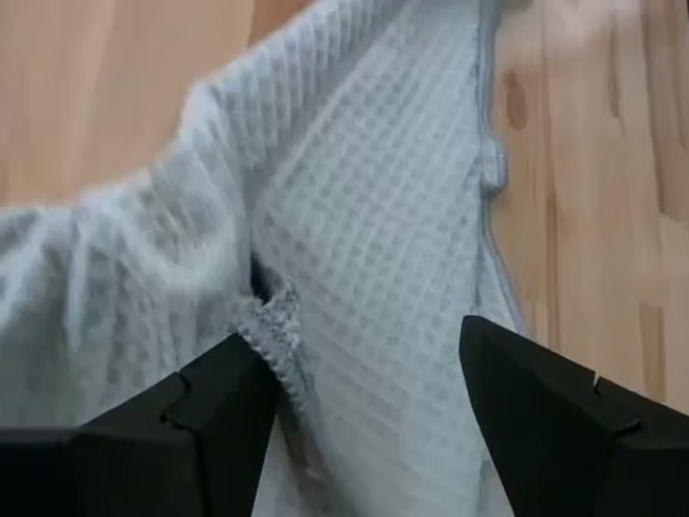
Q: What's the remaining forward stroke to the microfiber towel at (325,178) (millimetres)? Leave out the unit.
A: 81
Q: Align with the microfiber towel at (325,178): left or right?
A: left
